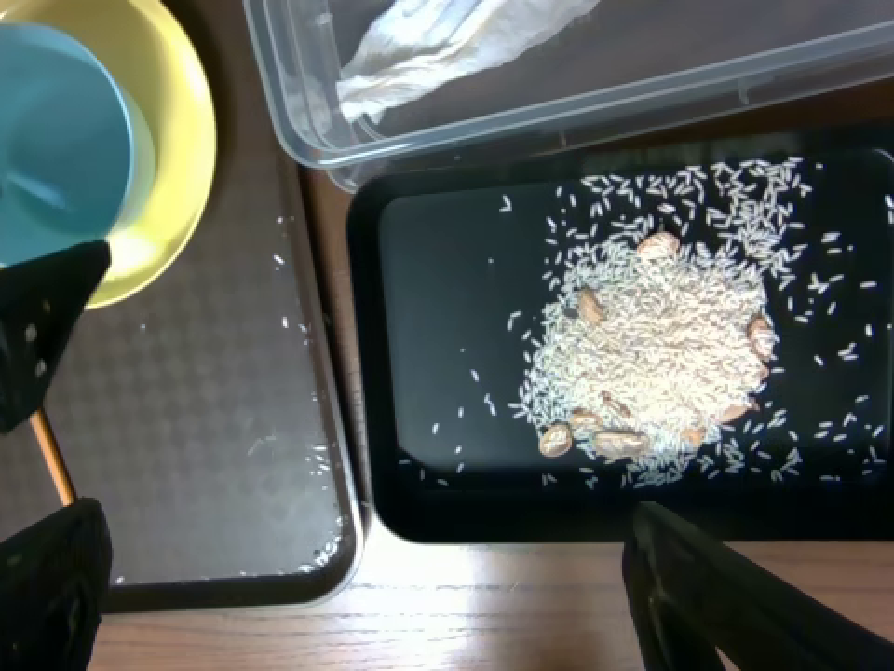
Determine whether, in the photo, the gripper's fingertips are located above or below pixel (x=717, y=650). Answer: above
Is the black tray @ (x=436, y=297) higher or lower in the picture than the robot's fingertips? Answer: higher
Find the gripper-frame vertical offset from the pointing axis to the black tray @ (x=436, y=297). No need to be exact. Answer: down 5 cm
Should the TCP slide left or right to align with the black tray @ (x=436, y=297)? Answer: right
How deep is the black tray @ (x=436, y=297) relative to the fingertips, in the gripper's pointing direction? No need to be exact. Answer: around 23 cm
